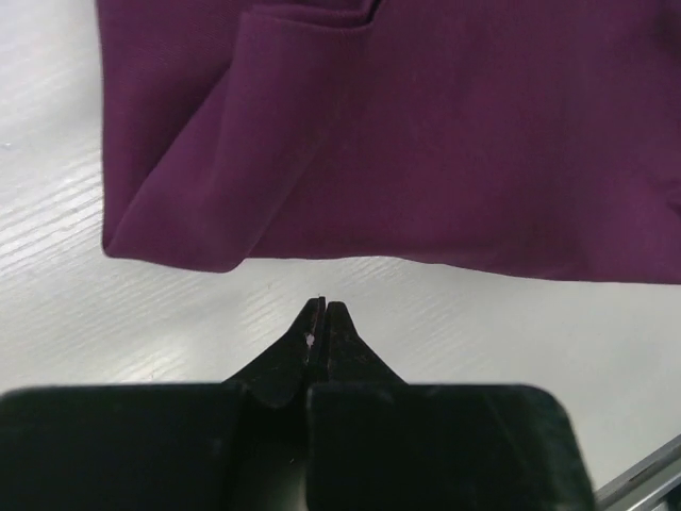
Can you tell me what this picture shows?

A dark gripper with pointed tips is held near a partly folded purple cloth lying on a pale surface with a faint grain.

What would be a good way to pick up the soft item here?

Pinch a fold or edge gently.

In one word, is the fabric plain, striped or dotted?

Plain

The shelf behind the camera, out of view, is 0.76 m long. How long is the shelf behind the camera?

The shelf is 0.76 m long.

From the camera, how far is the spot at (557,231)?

Roughly 21.4 centimetres.

